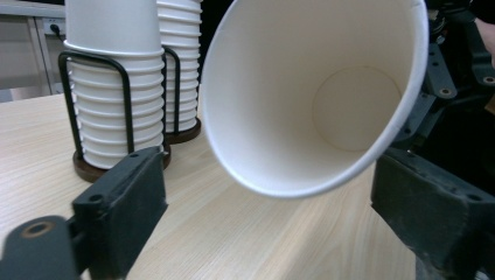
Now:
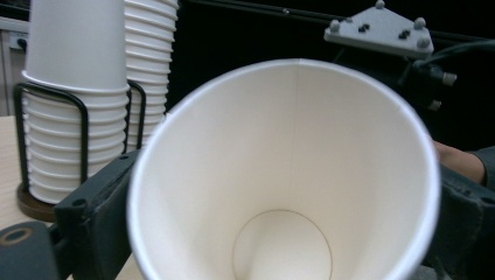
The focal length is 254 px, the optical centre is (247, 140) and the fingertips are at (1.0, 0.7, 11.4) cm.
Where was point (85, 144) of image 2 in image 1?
[129, 109]
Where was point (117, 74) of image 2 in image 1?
[152, 36]
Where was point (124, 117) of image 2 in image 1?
[161, 82]
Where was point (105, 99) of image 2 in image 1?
[143, 63]
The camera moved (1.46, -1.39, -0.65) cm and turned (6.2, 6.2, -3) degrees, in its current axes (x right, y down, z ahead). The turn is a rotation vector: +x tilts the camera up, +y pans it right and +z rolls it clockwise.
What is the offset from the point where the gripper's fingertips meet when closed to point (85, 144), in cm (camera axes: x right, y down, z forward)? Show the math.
In image 1: (129, 109)
Lens distortion: small
Without the rotation = (129, 109) rotated by (-6.2, -6.2, 3) degrees = (96, 128)
Shift in y = 128 − 144 = -16 px
Pixels from centre = 128 − 140 = -12 px
Depth = (focal length × move down − pixels from centre × move ahead) ÷ shift = (254 × (-1.39) − (-12) × (-0.65)) ÷ (-16) = (-353.06 − 7.8) ÷ (-16) = -360.86 ÷ (-16) = 22.6 cm
Right of the camera = (x − centre x) × depth ÷ focal length = (85 − 247) × 22.6 ÷ 254 = -14.4 cm
Down from the camera = (y − centre y) × depth ÷ focal length = (144 − 140) × 22.6 ÷ 254 = 0.4 cm
Offset = (right, down, depth) − fingertips = (-14.4, 0.4, 22.6) − (1.0, 0.7, 11.4) = (-15.4, -0.3, 11.2) cm
Between the fingers? no
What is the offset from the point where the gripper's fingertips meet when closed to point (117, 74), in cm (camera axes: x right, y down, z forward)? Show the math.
In image 1: (152, 36)
Lens distortion: small
Without the rotation = (152, 36) rotated by (-6.2, -6.2, 3) degrees = (129, 57)
Shift in y = 57 − 74 = -17 px
Pixels from centre = 57 − 140 = -83 px
Depth = (focal length × move down − pixels from centre × move ahead) ÷ shift = (254 × (-1.39) − (-83) × (-0.65)) ÷ (-17) = (-353.06 − 53.95) ÷ (-17) = -407.01 ÷ (-17) = 23.9 cm
Right of the camera = (x − centre x) × depth ÷ focal length = (117 − 247) × 23.9 ÷ 254 = -12.2 cm
Down from the camera = (y − centre y) × depth ÷ focal length = (74 − 140) × 23.9 ÷ 254 = -6.2 cm
Offset = (right, down, depth) − fingertips = (-12.2, -6.2, 23.9) − (1.0, 0.7, 11.4) = (-13.2, -6.9, 12.5) cm
Between the fingers? no
